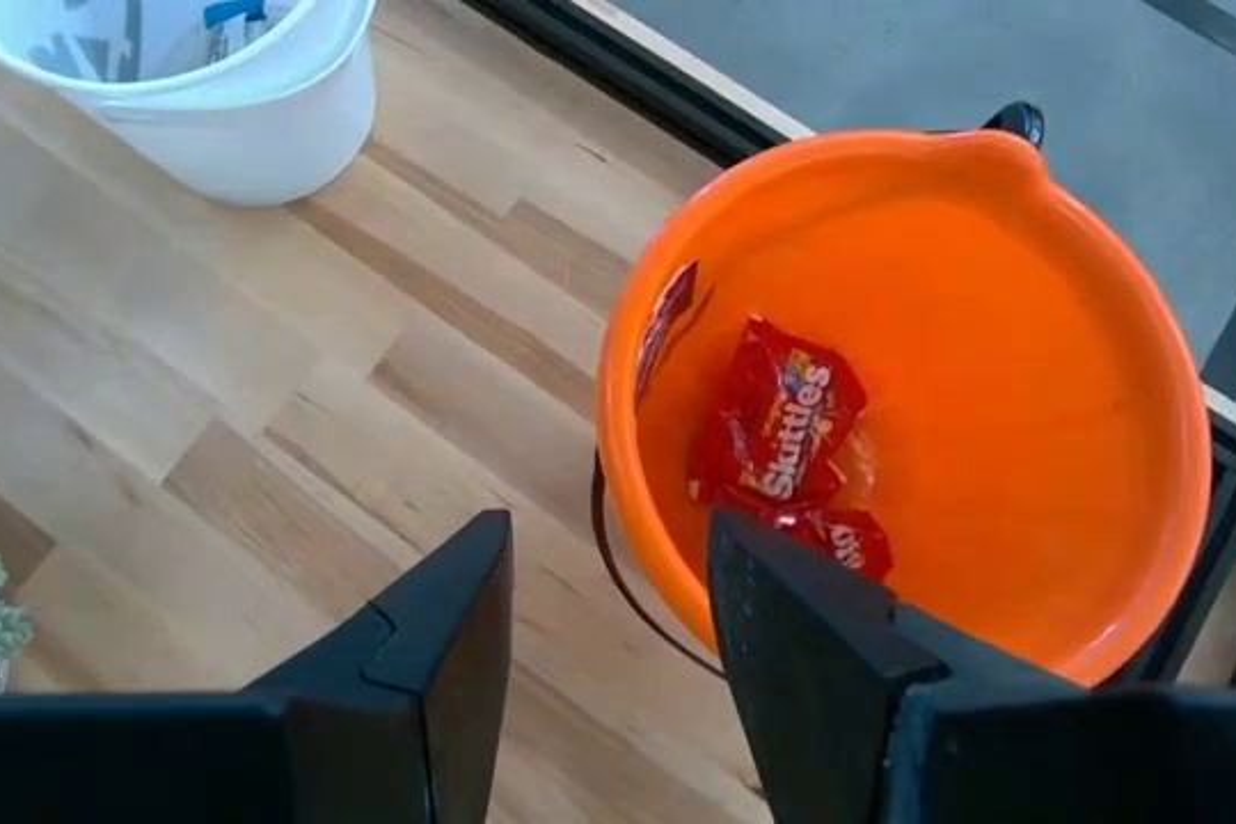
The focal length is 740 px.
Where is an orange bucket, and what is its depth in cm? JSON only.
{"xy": [1086, 415], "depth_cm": 23.0}
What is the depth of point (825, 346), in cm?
31.3
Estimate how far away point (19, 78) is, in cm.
36.2
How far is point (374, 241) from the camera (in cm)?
35.0
